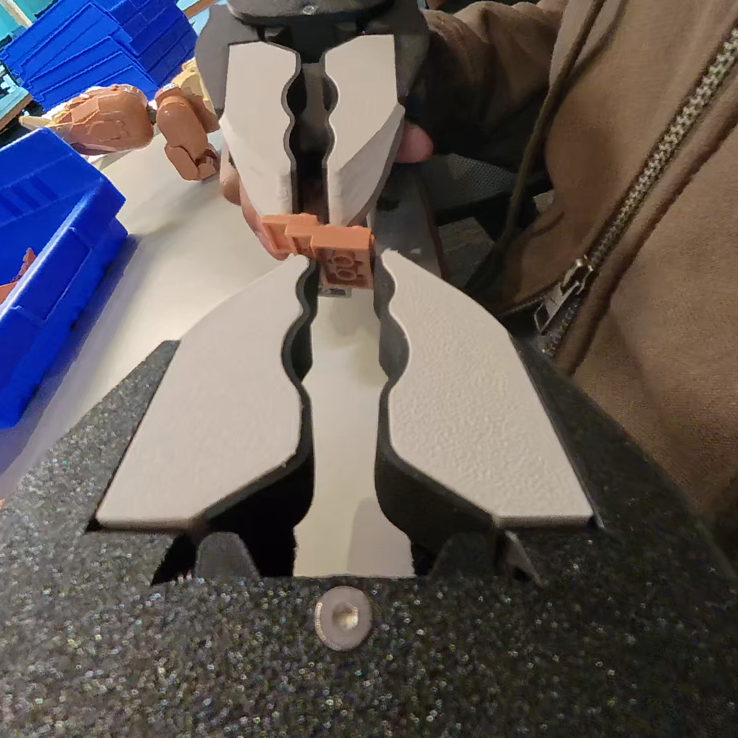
> How far would I have to move to get from pixel <226, 400> to pixel <473, 338> in a straight line? Use metres.
approximately 0.048 metres
> If I'm looking through this camera, how far away is pixel <473, 338>? Use metres.
approximately 0.095 metres
> Estimate depth: pixel <356, 285>. Use metres.
approximately 0.143 metres
> What's the depth of pixel <532, 152> in this frame? Use metres.
approximately 0.181 metres
> Which is at a greater distance from the camera, pixel <20, 632> or pixel <226, 400>?
pixel <226, 400>
> Compute the depth of pixel <536, 539> in camera coordinates. Use metres.
approximately 0.066 metres
> If I drew a straight line from pixel <400, 477> to pixel <356, 285>, how long would it be? Use metres.
approximately 0.081 metres
